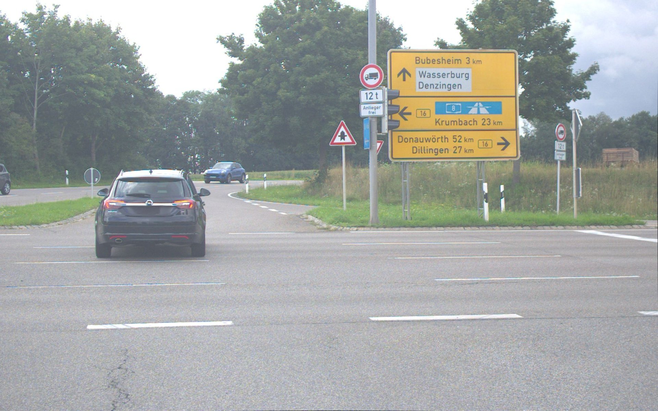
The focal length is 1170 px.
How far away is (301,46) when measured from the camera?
58.2 m

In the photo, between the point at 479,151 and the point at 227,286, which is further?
the point at 479,151

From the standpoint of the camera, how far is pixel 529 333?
1117cm

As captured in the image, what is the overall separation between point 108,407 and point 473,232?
757 inches

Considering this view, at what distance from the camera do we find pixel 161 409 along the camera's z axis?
775cm

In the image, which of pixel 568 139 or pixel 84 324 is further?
pixel 568 139

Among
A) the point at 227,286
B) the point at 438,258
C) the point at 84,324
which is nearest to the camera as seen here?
the point at 84,324

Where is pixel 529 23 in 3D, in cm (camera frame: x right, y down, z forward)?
(783, -685, 4542)

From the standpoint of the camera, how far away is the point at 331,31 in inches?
2268

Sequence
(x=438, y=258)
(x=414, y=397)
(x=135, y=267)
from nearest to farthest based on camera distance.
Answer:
1. (x=414, y=397)
2. (x=135, y=267)
3. (x=438, y=258)

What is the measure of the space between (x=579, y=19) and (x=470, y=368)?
39744 mm

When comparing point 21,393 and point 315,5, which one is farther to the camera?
point 315,5

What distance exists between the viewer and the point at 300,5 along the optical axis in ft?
198

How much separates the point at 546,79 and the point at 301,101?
16.1 metres

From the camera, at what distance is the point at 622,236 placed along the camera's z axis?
82.2ft

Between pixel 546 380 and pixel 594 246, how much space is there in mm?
13463

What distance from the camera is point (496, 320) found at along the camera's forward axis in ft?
39.1

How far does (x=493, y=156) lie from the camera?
3010 cm

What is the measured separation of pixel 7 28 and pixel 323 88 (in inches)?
1195

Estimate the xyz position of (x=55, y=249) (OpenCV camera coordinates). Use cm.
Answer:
(-480, 84, 2073)

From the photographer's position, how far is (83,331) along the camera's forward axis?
11244 millimetres

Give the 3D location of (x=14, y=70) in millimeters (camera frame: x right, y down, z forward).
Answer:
(-19314, -8069, 72629)

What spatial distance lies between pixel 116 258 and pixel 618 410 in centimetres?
1235
